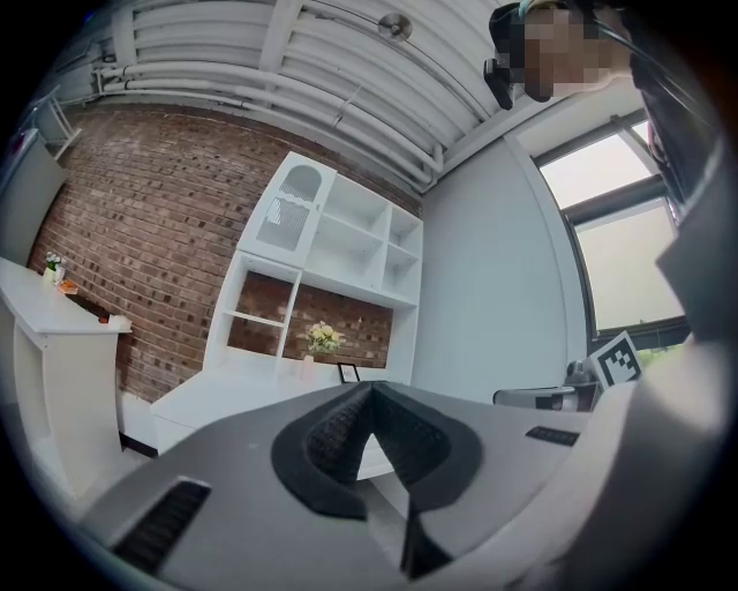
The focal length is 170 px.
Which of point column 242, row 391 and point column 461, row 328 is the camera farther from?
Point column 461, row 328 is further away.
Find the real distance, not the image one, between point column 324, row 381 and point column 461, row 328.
Roughly 34.8in.
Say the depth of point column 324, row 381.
32.5in.
